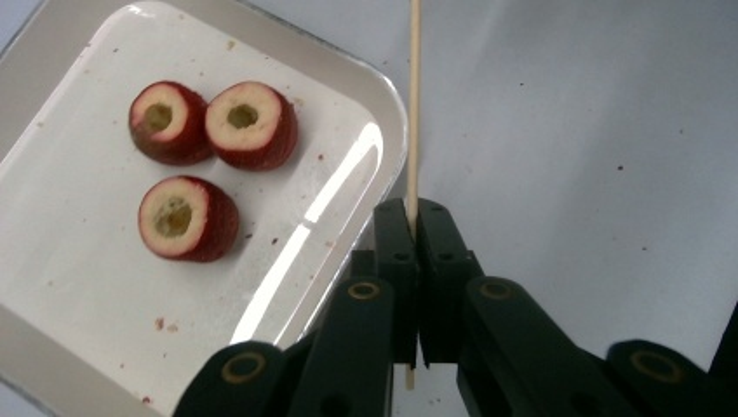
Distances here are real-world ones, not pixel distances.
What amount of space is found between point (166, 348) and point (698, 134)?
0.691 ft

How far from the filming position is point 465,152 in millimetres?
143

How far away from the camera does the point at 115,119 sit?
15.0 cm

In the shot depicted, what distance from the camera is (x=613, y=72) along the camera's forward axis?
145 mm

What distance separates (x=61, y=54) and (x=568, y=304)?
0.217m

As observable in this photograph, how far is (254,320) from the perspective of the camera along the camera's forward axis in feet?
0.443

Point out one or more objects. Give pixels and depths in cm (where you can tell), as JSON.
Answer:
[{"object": "wooden skewer", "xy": [415, 105]}, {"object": "white tray", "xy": [366, 96], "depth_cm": 14.1}]

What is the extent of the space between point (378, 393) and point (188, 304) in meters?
0.112

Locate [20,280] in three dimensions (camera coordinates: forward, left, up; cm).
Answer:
(14.3, 13.3, -2.7)

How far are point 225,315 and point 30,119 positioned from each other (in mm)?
114

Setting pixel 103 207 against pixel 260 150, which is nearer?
pixel 260 150

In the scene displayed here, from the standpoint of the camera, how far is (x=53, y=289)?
0.141 m

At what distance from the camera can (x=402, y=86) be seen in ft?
0.489

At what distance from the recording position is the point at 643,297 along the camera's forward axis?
0.131 m

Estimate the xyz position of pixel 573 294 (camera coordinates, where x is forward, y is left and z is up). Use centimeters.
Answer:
(13.3, -7.2, -3.0)

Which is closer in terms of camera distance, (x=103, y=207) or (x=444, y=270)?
(x=444, y=270)

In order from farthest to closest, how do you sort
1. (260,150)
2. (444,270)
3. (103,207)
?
(103,207) → (260,150) → (444,270)

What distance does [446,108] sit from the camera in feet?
0.481
